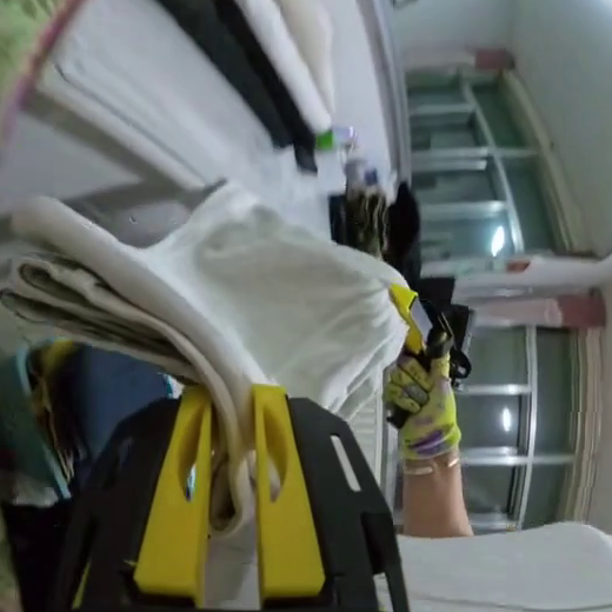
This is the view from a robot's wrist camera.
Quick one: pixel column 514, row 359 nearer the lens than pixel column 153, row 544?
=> No
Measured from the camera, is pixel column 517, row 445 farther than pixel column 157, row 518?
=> Yes
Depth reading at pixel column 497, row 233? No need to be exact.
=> Measured from the camera, pixel column 497, row 233 is 3.1 metres away.
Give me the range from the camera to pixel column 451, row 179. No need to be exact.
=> The range from the camera to pixel column 451, row 179 is 3.3 metres.
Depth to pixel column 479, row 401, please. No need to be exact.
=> The scene depth at pixel column 479, row 401 is 3.0 metres.
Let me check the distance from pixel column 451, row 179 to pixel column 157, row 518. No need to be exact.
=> Pixel column 451, row 179 and pixel column 157, row 518 are 3.9 metres apart.
